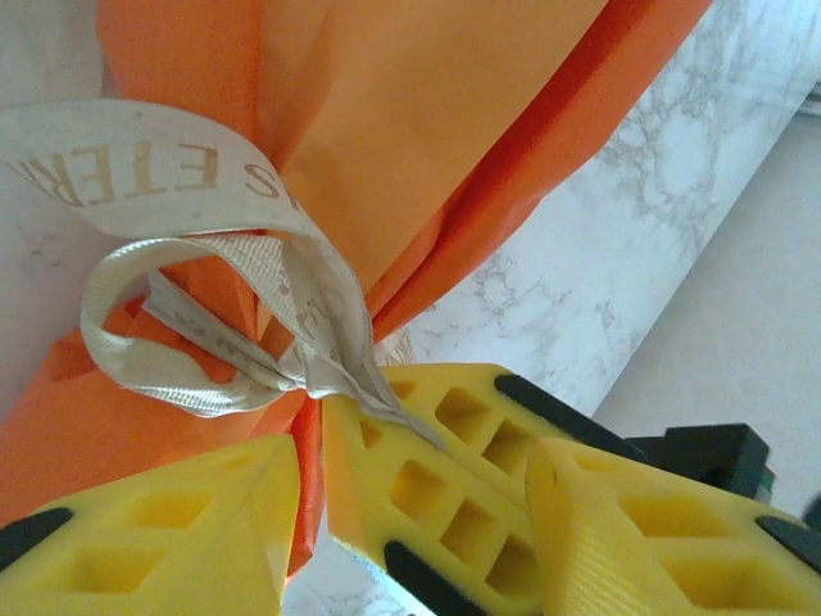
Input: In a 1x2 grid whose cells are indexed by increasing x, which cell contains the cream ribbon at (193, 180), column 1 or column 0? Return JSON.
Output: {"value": "column 0"}
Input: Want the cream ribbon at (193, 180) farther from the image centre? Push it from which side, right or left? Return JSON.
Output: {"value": "right"}
